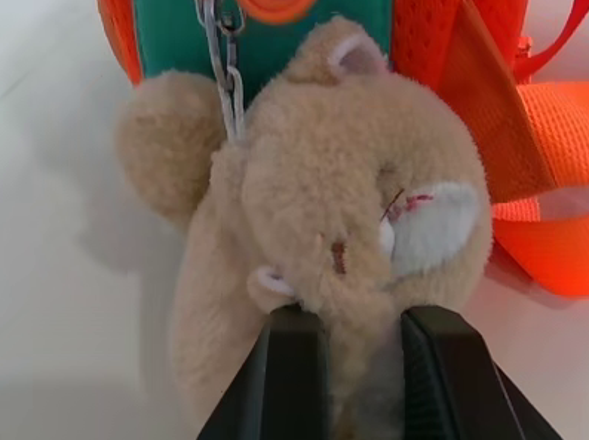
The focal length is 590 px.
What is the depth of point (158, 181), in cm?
11.9
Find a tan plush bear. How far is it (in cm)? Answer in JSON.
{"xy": [325, 221], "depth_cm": 8.7}
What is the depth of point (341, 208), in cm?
8.7
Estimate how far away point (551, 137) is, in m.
0.13
